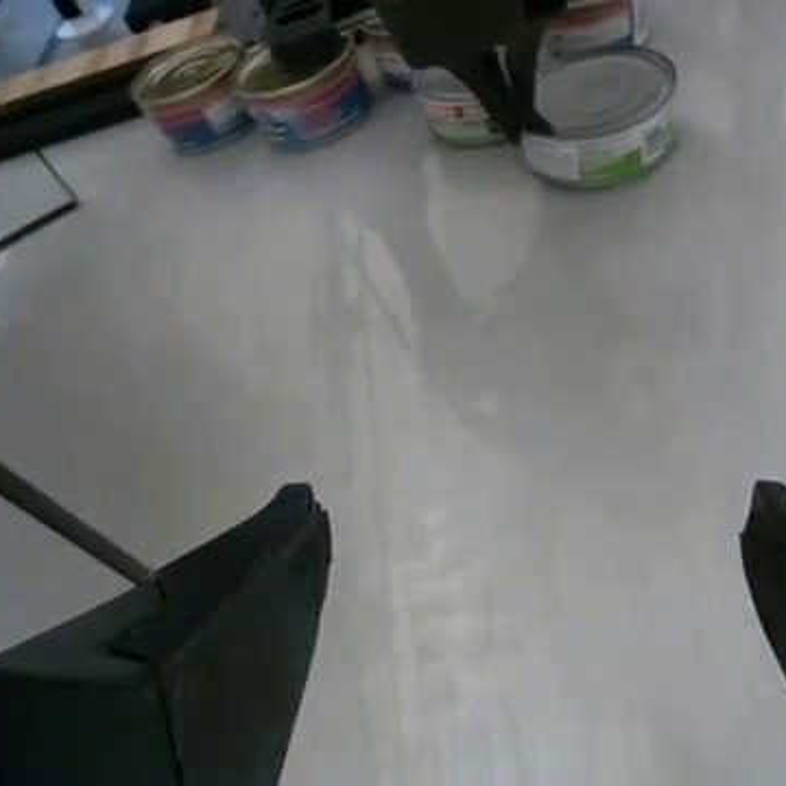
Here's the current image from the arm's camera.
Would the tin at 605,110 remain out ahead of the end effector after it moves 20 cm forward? Yes.
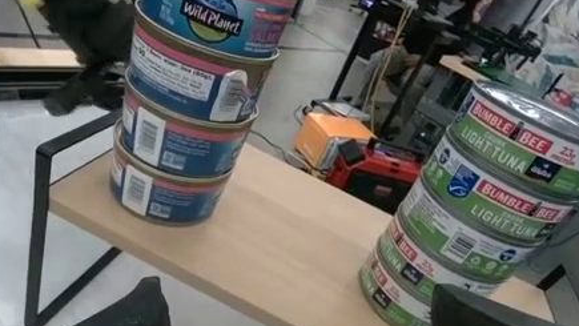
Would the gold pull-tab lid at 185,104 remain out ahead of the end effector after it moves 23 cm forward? No.
